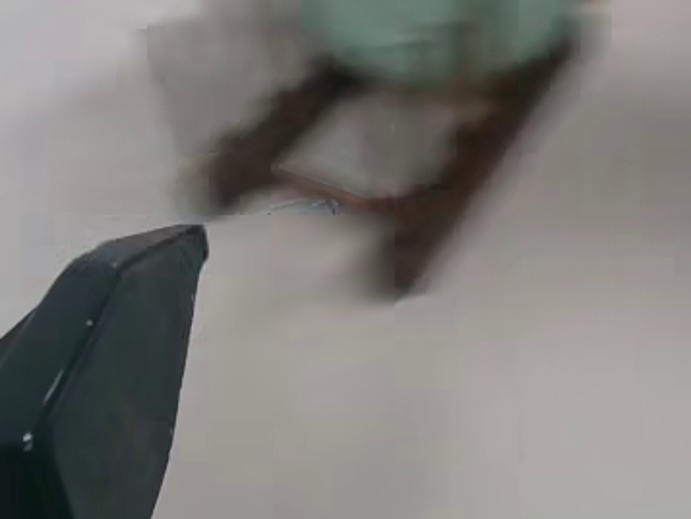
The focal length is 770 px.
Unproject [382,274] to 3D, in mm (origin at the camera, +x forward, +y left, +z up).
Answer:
(308, -15, -6)

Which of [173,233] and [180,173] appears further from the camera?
[180,173]

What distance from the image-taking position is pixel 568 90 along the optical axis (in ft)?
1.232

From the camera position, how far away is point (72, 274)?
79mm

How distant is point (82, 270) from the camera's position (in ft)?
0.259

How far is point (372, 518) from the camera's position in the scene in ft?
0.791

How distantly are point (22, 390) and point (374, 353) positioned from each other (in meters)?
0.222

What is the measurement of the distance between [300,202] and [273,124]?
0.140 ft

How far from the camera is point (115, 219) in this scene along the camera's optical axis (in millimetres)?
343

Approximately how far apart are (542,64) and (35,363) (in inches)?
13.61

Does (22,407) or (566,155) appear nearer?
(22,407)

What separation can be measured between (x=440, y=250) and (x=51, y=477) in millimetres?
258

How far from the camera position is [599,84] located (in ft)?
1.234

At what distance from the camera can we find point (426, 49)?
0.304 m

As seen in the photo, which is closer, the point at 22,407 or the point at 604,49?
the point at 22,407

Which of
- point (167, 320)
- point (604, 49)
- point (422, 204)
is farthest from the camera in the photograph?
point (604, 49)

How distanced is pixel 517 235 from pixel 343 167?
89 millimetres

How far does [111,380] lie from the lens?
0.073 meters

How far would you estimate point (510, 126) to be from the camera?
0.342m

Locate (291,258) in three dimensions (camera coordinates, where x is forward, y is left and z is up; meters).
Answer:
(0.319, 0.022, 0.001)

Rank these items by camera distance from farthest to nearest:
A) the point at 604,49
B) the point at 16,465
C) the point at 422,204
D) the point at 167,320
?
the point at 604,49, the point at 422,204, the point at 167,320, the point at 16,465

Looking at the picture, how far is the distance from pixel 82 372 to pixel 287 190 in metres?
0.281

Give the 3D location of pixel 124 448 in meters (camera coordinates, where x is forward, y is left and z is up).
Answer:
(0.076, 0.021, -0.018)
